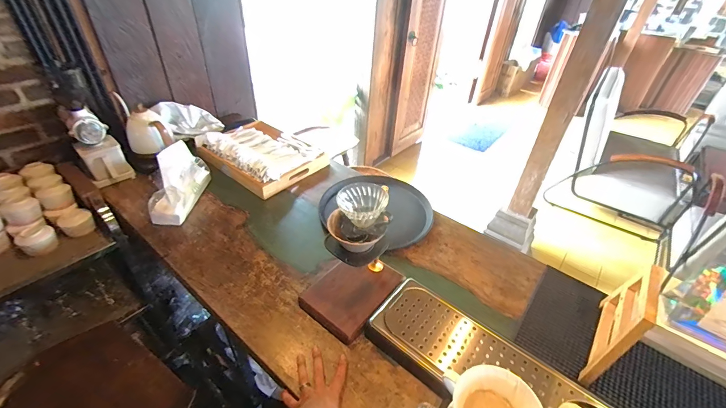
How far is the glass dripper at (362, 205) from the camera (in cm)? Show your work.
Edges: (335, 200), (389, 200)
Real span ≈ 10.1 cm
Span in the image = 389 − 335 = 54 px
Focal length ≈ 330 px
Distance = focal length × real span ÷ span in the image = 330 × 10.1 ÷ 54 = 61.7 cm
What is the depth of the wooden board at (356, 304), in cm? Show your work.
Edges: (386, 265), (331, 333)
Real span ≈ 20.8 cm
Span in the image = √((386 − 331)² + (333 − 265)²) = 87 px
Distance = focal length × real span ÷ span in the image = 330 × 20.8 ÷ 87 = 78.9 cm
